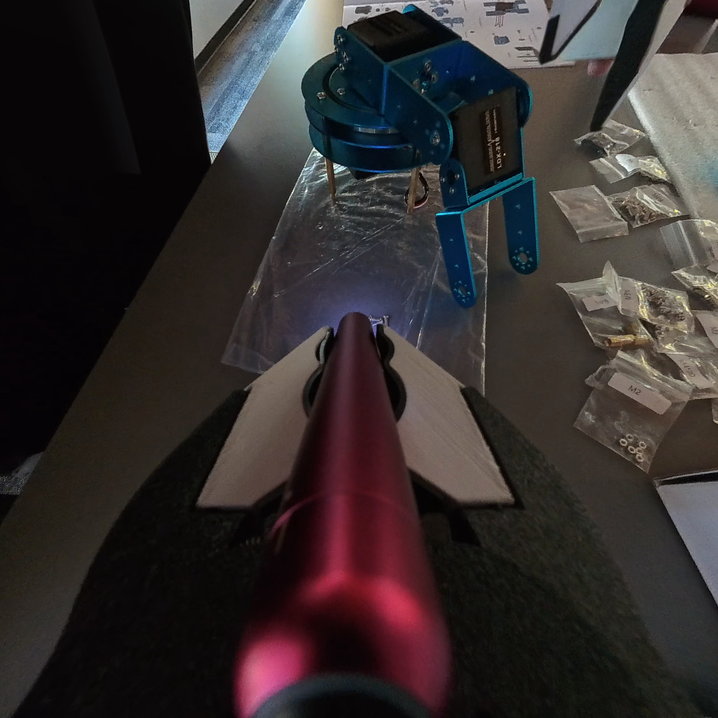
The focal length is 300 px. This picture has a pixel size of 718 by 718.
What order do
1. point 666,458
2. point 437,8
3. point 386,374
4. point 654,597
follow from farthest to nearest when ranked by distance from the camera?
point 437,8 → point 666,458 → point 654,597 → point 386,374

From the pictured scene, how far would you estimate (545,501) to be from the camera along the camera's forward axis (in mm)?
63

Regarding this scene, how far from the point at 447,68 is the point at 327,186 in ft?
0.423

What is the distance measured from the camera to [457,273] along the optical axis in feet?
0.669

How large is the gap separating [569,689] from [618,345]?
21.8 centimetres

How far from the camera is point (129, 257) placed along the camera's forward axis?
247mm

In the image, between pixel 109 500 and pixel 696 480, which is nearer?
pixel 696 480

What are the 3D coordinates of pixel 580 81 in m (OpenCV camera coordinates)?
(0.254, -0.318, 0.346)

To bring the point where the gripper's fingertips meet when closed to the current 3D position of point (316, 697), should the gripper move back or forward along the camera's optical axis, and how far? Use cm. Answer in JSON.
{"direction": "back", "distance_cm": 11.5}

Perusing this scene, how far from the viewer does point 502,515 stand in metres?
0.061

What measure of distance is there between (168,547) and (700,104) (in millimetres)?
545

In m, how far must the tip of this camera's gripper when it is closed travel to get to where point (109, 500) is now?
0.169

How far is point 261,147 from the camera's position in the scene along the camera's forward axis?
1.031 feet

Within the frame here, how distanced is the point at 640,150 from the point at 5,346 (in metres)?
0.534

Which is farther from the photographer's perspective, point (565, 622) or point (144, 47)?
point (144, 47)

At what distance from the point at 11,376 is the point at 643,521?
38.7cm

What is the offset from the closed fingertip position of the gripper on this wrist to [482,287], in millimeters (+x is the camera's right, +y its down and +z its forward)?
(92, -38, 71)

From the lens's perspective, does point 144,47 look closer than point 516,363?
No

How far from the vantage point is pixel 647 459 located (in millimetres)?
167

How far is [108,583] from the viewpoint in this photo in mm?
51

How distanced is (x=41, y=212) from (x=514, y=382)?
1.024 ft

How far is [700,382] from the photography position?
0.180m

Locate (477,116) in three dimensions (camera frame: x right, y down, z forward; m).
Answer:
(0.063, -0.128, 0.159)

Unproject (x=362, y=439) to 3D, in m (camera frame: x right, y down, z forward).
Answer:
(0.001, 0.016, 0.059)

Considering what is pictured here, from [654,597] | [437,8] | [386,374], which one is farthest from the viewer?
[437,8]

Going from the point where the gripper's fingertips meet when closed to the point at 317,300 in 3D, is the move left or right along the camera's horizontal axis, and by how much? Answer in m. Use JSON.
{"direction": "left", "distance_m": 0.030}

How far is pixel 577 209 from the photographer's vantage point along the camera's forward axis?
0.832 feet
